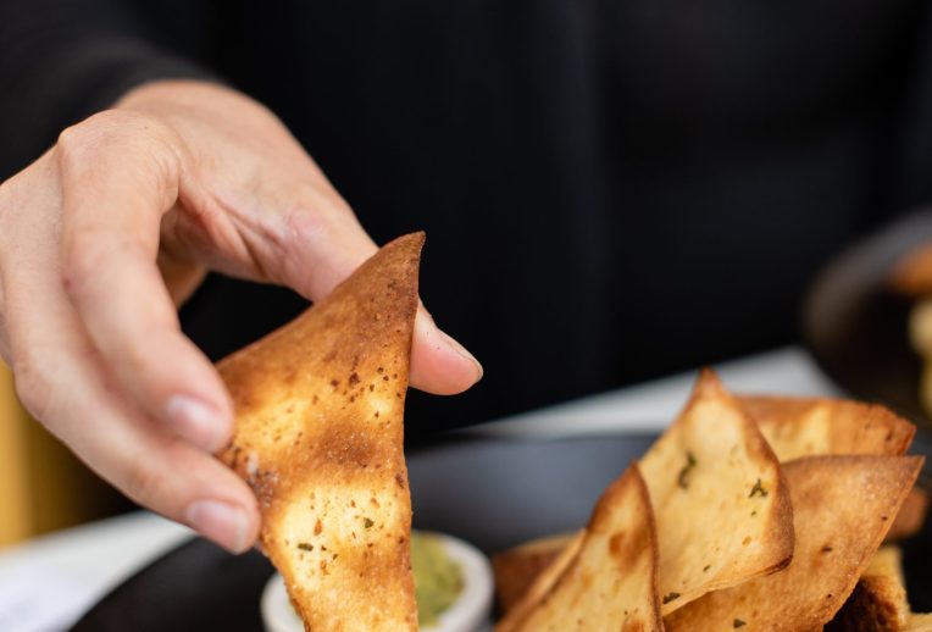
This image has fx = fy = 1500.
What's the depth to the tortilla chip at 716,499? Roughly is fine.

Roughly 0.39 metres.

